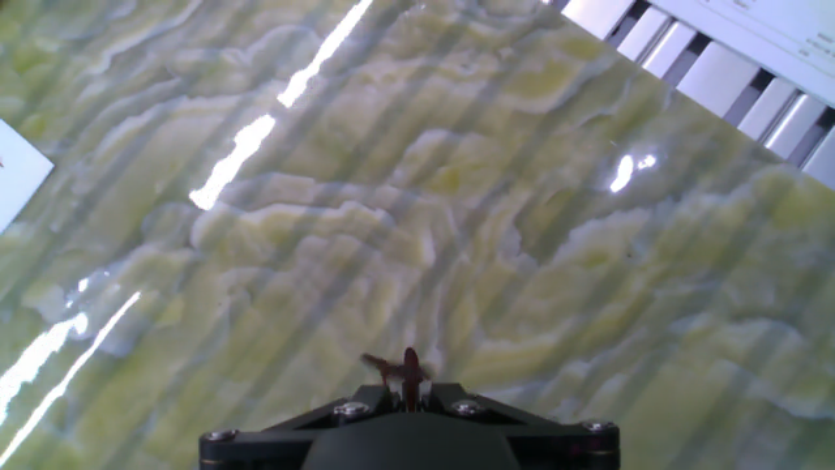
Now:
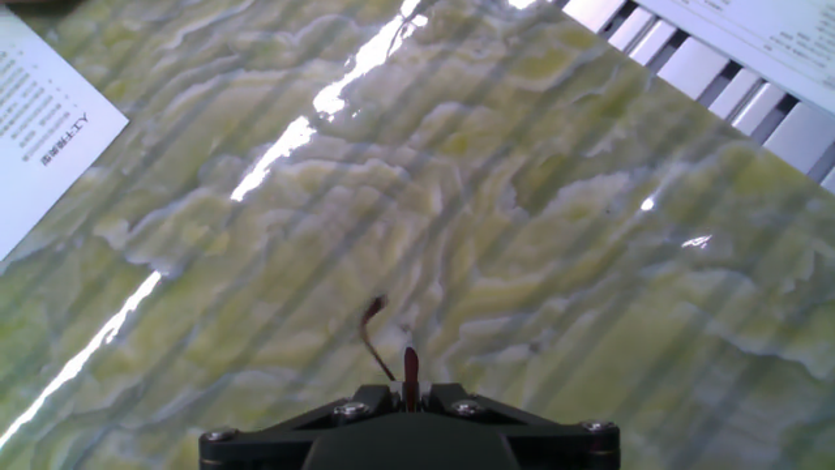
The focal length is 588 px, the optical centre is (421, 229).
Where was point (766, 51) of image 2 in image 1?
[802, 57]
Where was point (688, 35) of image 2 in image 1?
[710, 40]
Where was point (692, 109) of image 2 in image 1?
[719, 128]
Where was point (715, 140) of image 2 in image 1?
[748, 165]
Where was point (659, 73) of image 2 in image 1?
[679, 87]
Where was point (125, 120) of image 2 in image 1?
[50, 165]
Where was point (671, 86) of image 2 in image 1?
[693, 102]
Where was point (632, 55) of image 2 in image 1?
[645, 66]
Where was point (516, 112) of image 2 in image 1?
[514, 140]
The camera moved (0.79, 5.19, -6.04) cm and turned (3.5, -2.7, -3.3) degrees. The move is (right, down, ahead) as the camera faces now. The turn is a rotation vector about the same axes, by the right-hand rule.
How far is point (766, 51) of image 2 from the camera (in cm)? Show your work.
In image 1: (802, 57)
Lens distortion: small
With the camera's turn undone = (802, 57) rotated by (-3.5, 2.7, 3.3) degrees = (845, 114)
Parallax in x = 845 - 766 = 79 px
Pixels from centre = 845 - 421 = 424 px
Depth = (focal length * move right - pixels from centre * move ahead) / parallax = (588 * 0.79 - 424 * (-6.04)) / 79 = (464.52 - (-2560.96)) / 79 = 3025.48 / 79 = 38.3 cm
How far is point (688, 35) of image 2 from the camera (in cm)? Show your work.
In image 1: (710, 40)
Lens distortion: small
With the camera's turn undone = (710, 40) rotated by (-3.5, 2.7, 3.3) degrees = (750, 92)
Parallax in x = 750 - 688 = 62 px
Pixels from centre = 750 - 421 = 329 px
Depth = (focal length * move right - pixels from centre * move ahead) / parallax = (588 * 0.79 - 329 * (-6.04)) / 62 = (464.52 - (-1987.16)) / 62 = 2451.68 / 62 = 39.5 cm
